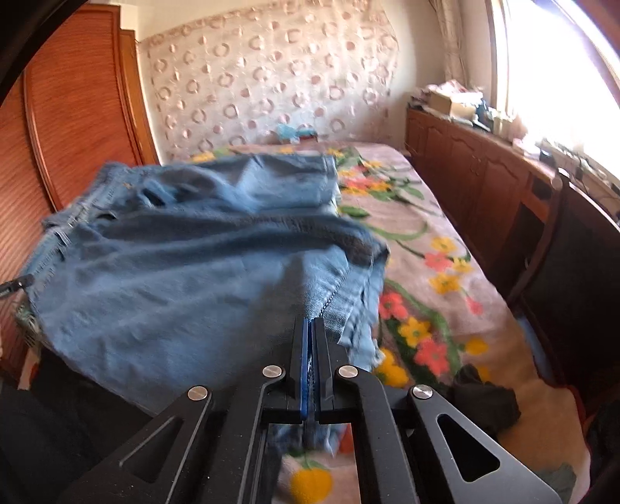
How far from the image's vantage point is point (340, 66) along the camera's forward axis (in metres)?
1.438

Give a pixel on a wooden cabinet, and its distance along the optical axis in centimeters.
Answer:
(484, 175), 88.7 centimeters

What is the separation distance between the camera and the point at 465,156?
3.353 ft

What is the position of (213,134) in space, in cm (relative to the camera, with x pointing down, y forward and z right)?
(-121.7, 186.6, -87.5)

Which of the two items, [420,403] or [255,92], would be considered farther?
[255,92]

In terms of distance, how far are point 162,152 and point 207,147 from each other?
0.534m

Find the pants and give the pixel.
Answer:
(186, 264)

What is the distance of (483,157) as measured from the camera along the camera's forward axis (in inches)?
34.08

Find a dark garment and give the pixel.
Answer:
[484,399]

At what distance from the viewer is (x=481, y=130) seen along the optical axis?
3.291ft

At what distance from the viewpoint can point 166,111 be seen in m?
1.639

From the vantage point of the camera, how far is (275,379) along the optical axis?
0.243 feet

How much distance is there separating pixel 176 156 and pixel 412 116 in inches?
88.30

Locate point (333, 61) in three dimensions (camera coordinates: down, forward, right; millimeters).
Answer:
(-1650, 1412, 208)

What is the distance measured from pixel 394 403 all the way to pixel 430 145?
1830 mm

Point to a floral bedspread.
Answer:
[426, 271]

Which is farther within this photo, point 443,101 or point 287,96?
point 287,96

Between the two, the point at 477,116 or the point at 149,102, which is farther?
the point at 149,102

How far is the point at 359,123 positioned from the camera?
1.768 meters

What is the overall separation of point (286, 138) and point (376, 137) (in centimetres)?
78.4

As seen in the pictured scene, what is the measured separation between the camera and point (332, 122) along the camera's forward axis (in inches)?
70.63
